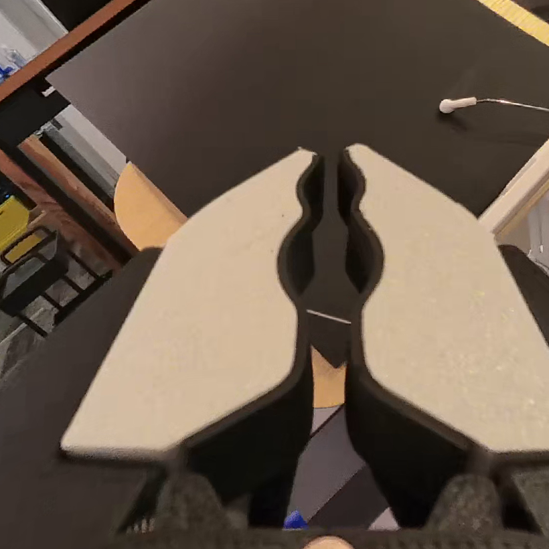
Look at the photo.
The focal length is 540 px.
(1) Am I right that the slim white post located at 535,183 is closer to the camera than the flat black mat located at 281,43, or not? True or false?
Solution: true
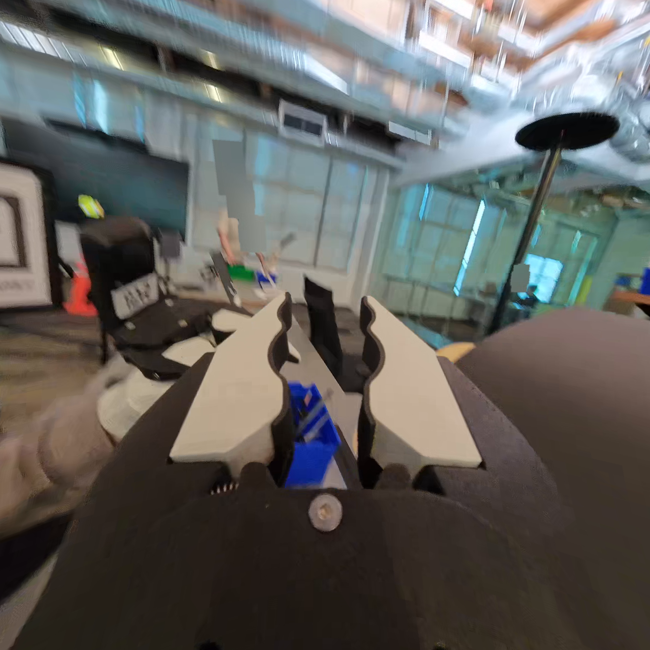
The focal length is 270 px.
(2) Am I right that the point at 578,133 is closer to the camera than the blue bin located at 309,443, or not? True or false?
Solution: false
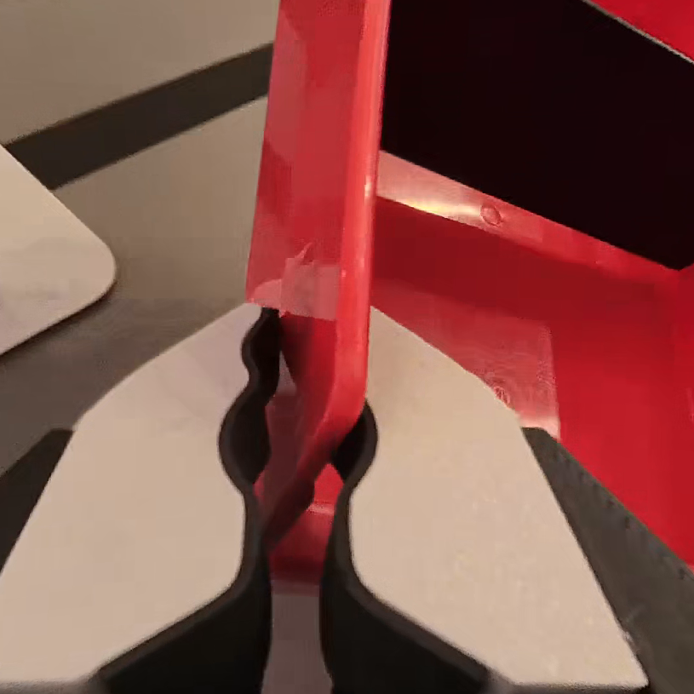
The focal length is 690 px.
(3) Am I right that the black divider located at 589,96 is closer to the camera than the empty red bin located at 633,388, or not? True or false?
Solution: true
